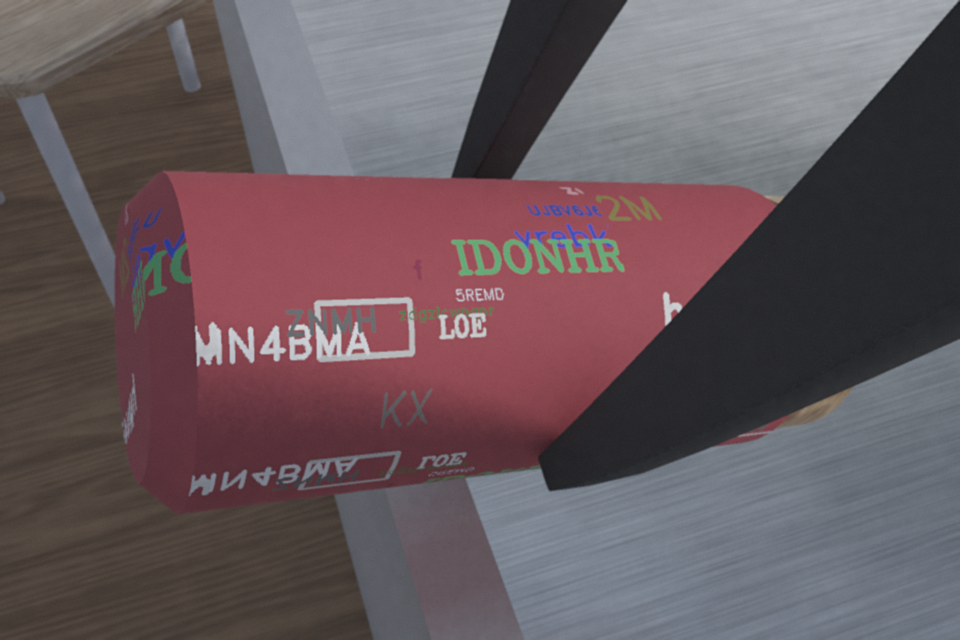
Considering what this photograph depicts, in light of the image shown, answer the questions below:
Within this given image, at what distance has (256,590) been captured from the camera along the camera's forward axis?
1150 mm

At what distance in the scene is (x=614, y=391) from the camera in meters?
0.163

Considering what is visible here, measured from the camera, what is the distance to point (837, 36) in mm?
578

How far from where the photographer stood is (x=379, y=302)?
0.527ft

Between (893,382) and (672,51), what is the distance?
0.241m

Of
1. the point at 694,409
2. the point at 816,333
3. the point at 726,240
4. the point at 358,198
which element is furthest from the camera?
the point at 726,240

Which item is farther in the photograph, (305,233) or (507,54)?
(507,54)

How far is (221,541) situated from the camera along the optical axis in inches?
46.75

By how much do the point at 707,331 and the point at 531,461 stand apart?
0.061 m

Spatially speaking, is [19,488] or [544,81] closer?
[544,81]

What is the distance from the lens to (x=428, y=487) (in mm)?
244

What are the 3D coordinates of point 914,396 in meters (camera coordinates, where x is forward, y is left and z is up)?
(0.423, -0.189, -0.033)

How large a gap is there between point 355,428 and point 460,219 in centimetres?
4.2

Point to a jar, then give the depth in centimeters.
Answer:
(391, 322), 16.1 centimeters

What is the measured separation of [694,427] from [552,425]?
0.140 ft

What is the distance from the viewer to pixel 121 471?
1245 mm

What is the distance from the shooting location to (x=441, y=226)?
0.172 m

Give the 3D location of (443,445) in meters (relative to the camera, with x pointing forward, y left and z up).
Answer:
(0.173, 0.006, -0.022)
